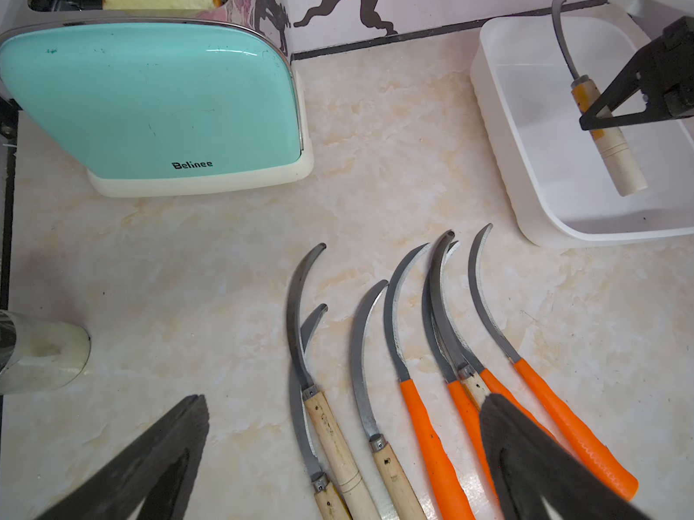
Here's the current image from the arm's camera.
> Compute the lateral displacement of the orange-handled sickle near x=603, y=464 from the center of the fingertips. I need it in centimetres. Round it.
27 cm to the right
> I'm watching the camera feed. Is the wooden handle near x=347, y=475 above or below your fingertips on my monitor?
below
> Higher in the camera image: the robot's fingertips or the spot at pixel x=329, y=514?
the robot's fingertips
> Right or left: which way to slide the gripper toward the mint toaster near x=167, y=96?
left
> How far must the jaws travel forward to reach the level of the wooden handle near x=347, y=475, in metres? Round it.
approximately 0.09 m
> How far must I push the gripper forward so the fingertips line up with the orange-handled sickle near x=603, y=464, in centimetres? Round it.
approximately 11 cm
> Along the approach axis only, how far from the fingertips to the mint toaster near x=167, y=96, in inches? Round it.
approximately 9 in
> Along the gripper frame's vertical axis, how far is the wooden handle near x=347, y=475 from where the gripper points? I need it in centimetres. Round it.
22 cm down
